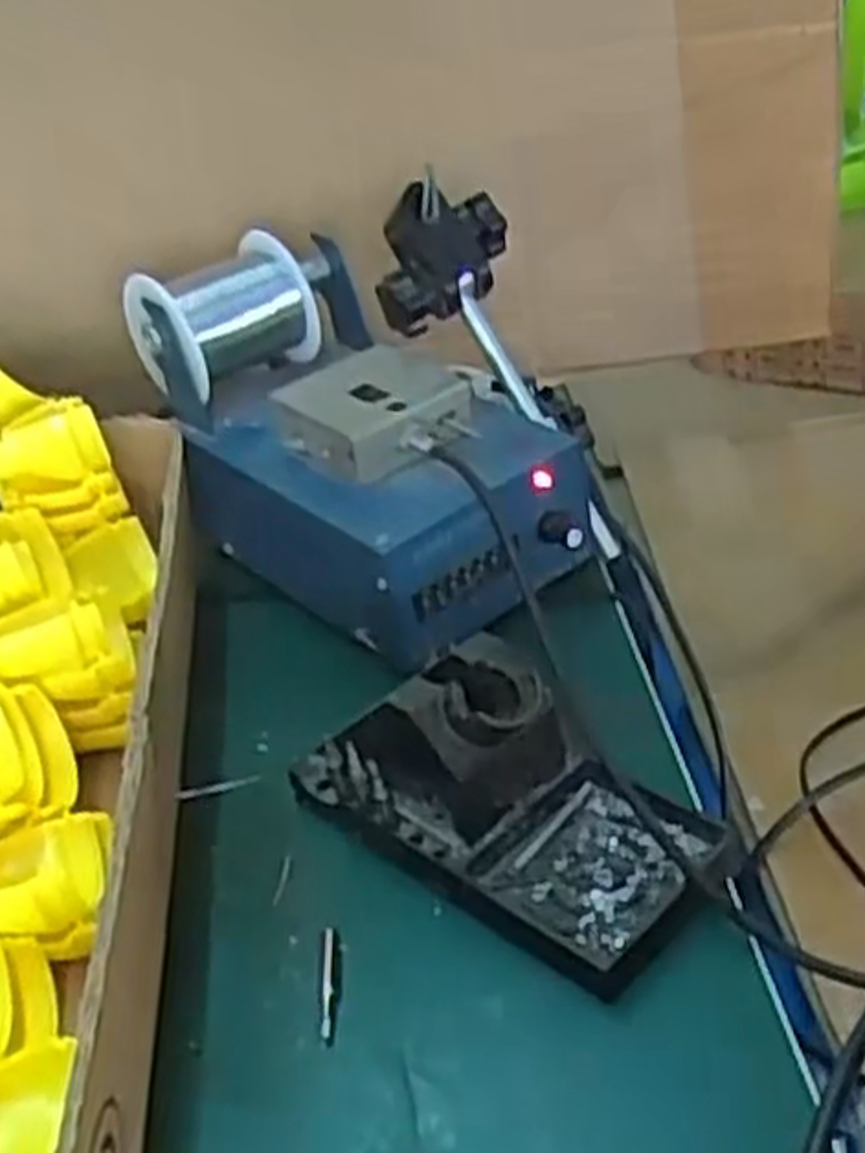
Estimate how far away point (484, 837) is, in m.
0.43
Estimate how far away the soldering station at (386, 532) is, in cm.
60.2
